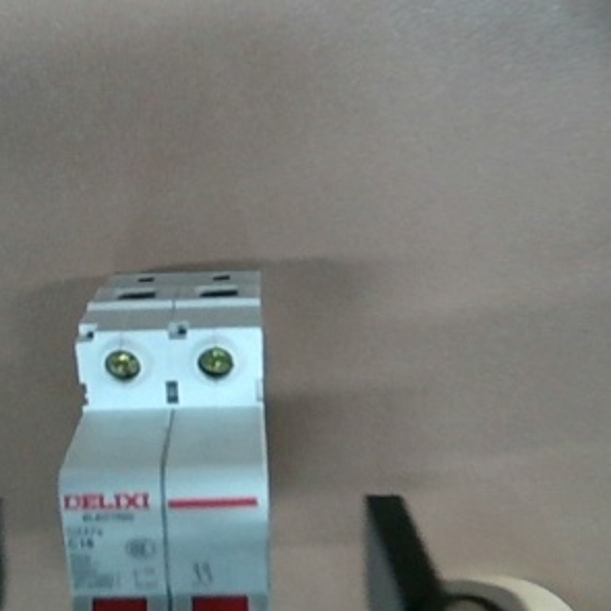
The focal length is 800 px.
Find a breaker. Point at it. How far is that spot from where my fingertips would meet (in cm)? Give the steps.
Where the fingertips would meet: at (182, 527), depth ≈ 16.4 cm
Breaker: at (168, 489), depth ≈ 13.4 cm
Forward = object depth − fingertip depth = 13.4 − 16.4 = -3.0 cm
Right of the fingertips ≈ 0.0 cm
Down from the fingertips ≈ -1.7 cm
Straight-line distance = √(forward² + right² + down²) = √((-3.0)² + 0.0² + (-1.7)²) = 3.4 cm
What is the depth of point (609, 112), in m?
0.177
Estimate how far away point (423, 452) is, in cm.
20.2
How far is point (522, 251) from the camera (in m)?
0.187
